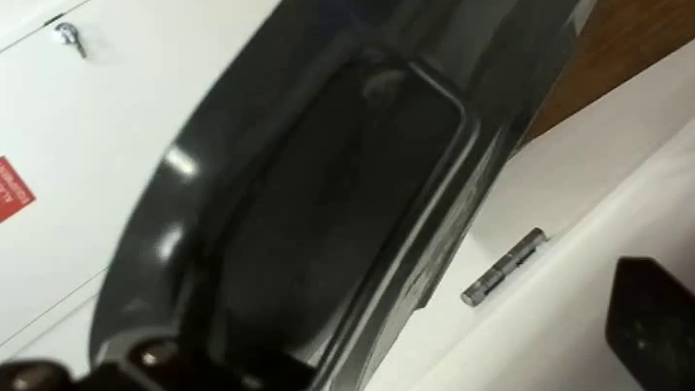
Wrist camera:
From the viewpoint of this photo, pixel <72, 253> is 252 cm away.
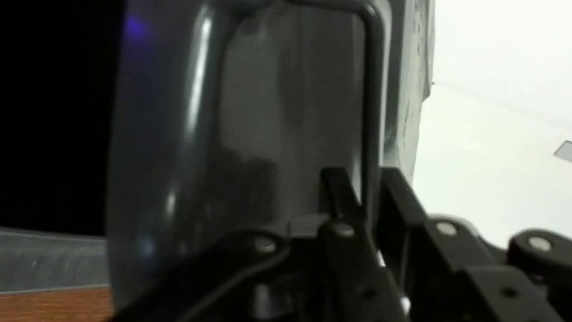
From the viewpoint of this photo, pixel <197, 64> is 12 cm away.
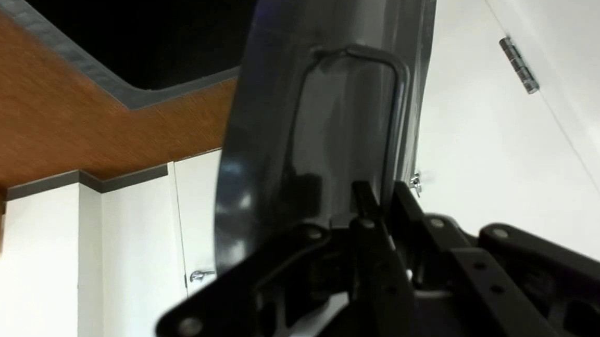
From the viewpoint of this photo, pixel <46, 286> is 240 cm away.
